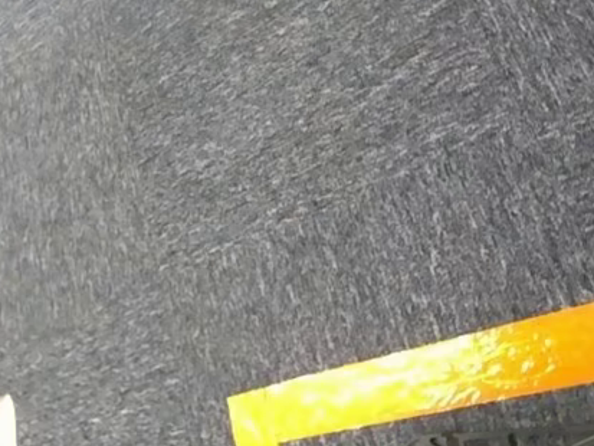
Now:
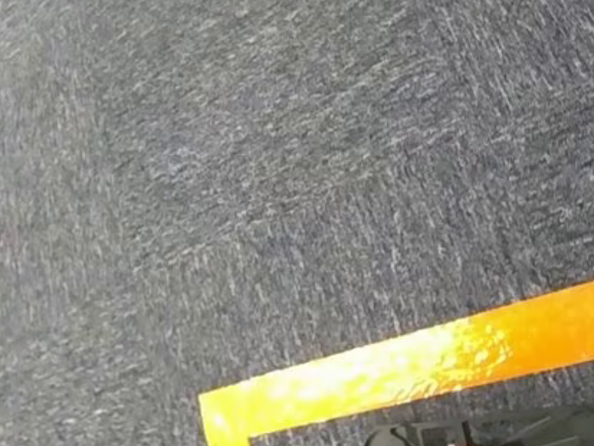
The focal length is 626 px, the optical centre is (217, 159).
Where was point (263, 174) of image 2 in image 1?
[294, 171]
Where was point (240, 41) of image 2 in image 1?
[270, 32]
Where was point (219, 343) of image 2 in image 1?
[248, 344]
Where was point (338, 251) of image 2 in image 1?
[373, 251]
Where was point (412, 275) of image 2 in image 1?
[452, 278]
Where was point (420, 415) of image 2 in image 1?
[462, 424]
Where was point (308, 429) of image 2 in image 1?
[342, 436]
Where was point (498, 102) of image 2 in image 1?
[546, 97]
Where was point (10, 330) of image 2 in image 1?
[34, 327]
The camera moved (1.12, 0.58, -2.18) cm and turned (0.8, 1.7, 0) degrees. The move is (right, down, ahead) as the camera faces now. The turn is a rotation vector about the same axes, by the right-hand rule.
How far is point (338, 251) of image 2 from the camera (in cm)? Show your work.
Same point in image 1: (373, 251)
Lens distortion: small
Without the rotation = (373, 251) rotated by (-0.8, -1.7, 0) degrees = (354, 259)
Disparity in x = 354 - 338 = 16 px
Pixels from centre = 354 - 217 = 137 px
Depth = (focal length · move right - pixels from centre · move ahead) / disparity = (626 · 1.12 - 137 · (-2.18)) / 16 = (701.12 - (-298.66)) / 16 = 999.78 / 16 = 62.5 cm
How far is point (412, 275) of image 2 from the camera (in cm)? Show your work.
Same point in image 1: (452, 278)
Lens distortion: small
Without the rotation = (452, 278) rotated by (-0.8, -1.7, 0) degrees = (432, 286)
Disparity in x = 432 - 412 = 20 px
Pixels from centre = 432 - 217 = 215 px
Depth = (focal length · move right - pixels from centre · move ahead) / disparity = (626 · 1.12 - 215 · (-2.18)) / 20 = (701.12 - (-468.7)) / 20 = 1169.82 / 20 = 58.5 cm
